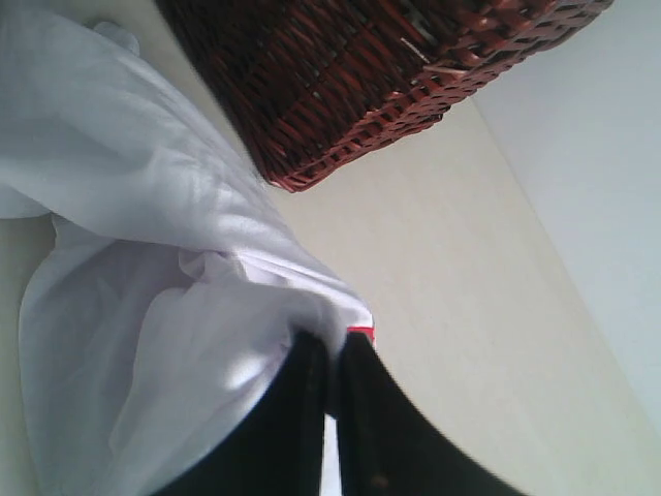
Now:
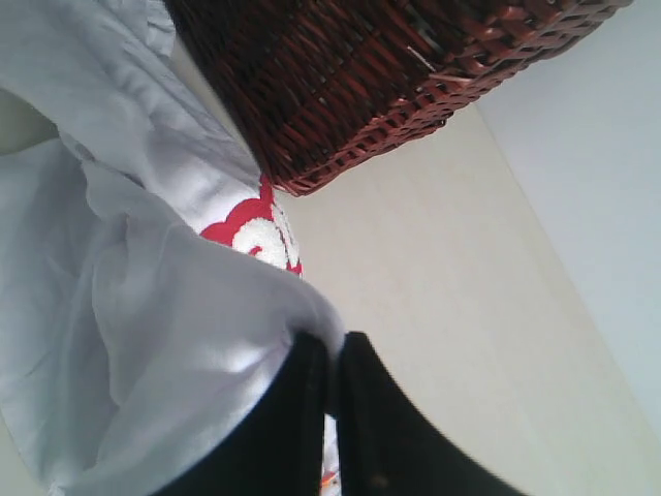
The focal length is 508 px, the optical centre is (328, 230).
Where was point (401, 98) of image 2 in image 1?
[395, 91]
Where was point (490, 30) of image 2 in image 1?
[484, 20]
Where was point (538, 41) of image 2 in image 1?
[534, 32]
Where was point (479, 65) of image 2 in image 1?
[474, 57]
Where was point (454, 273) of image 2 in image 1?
[452, 269]
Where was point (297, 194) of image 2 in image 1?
[293, 190]
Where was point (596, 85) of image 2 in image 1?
[593, 79]
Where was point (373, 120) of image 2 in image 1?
[367, 114]
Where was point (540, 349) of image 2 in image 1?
[539, 345]
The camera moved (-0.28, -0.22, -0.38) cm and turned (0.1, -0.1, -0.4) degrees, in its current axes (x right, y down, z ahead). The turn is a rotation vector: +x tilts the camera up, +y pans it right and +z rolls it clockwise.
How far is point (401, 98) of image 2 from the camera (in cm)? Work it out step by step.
In image 1: (395, 91)
Lens distortion: small
Corrected for the turn = (395, 91) rotated by (-0.1, 0.1, 0.4) degrees = (397, 92)
Shift in y = 92 - 98 = -6 px, too small to triangulate
Depth ≈ 30.4 cm
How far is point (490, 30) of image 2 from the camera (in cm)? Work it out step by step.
In image 1: (484, 20)
Lens distortion: small
Corrected for the turn = (484, 20) rotated by (-0.1, 0.1, 0.4) degrees = (486, 22)
Shift in y = 22 - 30 = -8 px, too small to triangulate
Depth ≈ 25.3 cm
